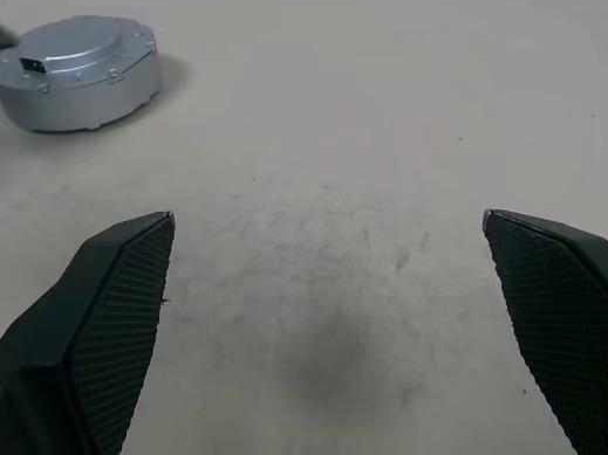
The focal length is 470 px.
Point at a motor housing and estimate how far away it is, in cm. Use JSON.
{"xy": [81, 96], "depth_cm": 23.3}
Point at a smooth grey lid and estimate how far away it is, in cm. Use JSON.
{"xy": [72, 43], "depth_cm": 24.1}
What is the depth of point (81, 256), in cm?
7.5
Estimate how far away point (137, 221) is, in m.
0.094
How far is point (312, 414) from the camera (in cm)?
13.5
